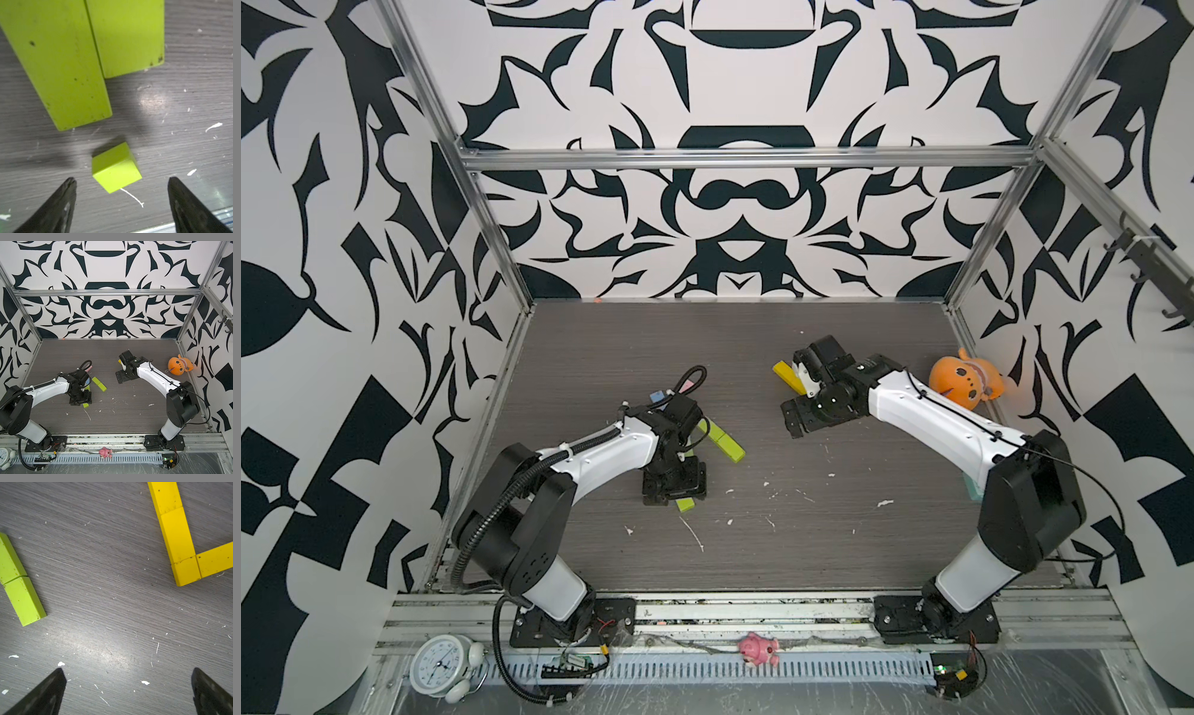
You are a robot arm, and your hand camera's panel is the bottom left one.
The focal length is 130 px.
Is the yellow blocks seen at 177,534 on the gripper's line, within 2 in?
No

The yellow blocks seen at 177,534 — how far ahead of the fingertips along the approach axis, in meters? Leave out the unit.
0.124

